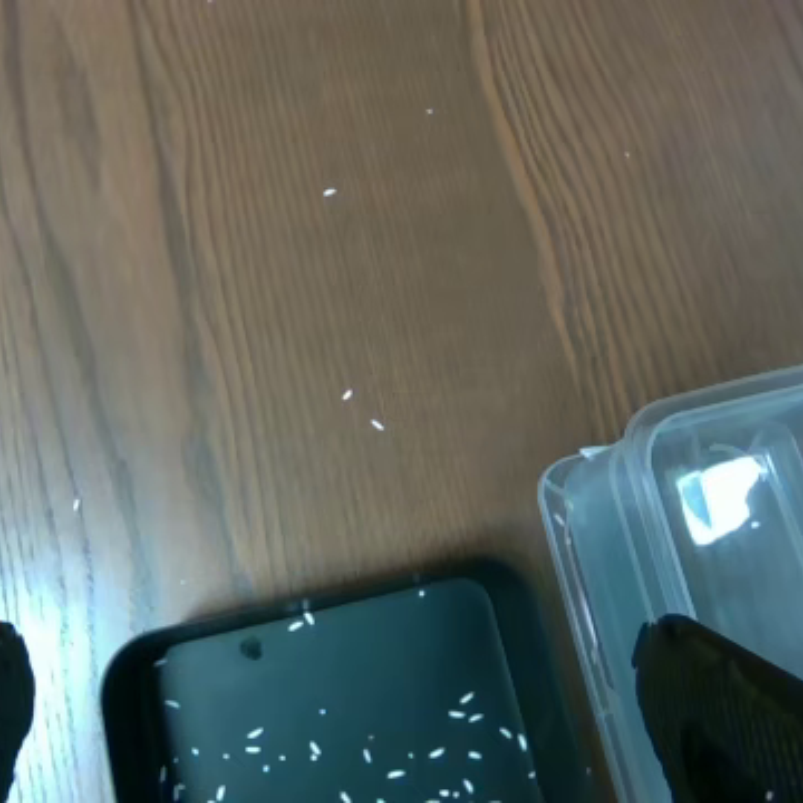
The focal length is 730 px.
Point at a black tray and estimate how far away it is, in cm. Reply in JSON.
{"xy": [340, 672], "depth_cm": 33.1}
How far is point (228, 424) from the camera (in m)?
0.354
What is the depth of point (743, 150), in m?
0.410
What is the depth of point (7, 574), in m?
0.331
